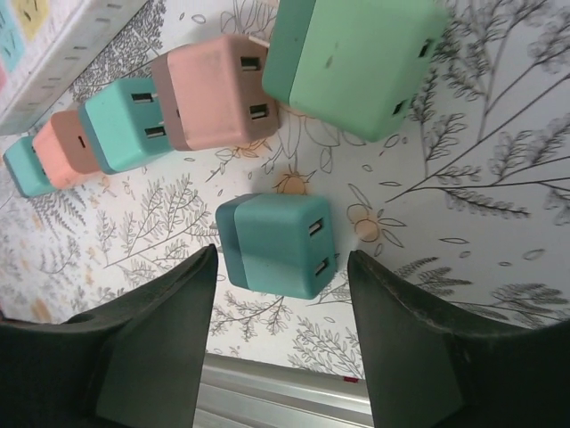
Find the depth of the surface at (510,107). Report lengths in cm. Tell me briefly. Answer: I'd say 10 centimetres.
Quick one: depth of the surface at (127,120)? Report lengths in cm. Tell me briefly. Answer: Depth: 17 centimetres.
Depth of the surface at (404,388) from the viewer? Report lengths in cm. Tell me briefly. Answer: The depth is 8 centimetres.
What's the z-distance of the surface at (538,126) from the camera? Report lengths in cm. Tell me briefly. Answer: Roughly 10 centimetres.
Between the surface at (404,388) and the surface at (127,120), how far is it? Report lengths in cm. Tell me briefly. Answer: Just about 16 centimetres.
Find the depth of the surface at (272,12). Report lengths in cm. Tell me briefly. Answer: It's roughly 14 centimetres from the lens.
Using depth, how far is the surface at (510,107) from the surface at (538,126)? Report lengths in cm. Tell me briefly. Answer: Around 1 centimetre, point to point.
